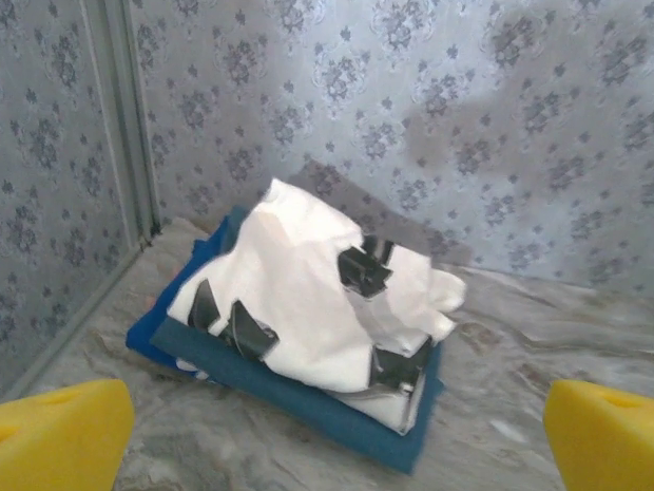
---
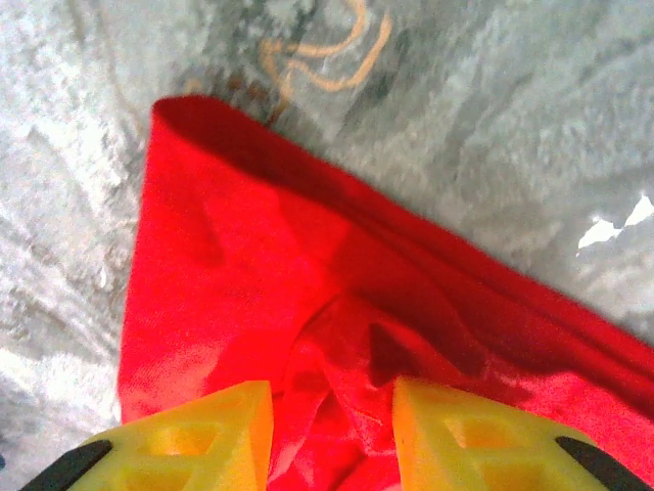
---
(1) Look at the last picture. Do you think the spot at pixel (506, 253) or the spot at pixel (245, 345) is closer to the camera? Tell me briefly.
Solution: The spot at pixel (506, 253).
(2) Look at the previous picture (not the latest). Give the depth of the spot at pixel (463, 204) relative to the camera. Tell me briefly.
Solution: Around 21.3 inches.
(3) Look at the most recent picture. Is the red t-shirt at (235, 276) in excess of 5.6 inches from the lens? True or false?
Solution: False
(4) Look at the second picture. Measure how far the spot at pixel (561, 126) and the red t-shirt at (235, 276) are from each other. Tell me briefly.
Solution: Around 2.9 inches.
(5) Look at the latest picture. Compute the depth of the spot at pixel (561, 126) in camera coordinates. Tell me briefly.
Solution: It's about 2.4 inches away.
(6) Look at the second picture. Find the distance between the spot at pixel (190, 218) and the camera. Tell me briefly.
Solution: Its depth is about 3.6 inches.
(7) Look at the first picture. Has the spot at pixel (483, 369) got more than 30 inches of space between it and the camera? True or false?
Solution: False
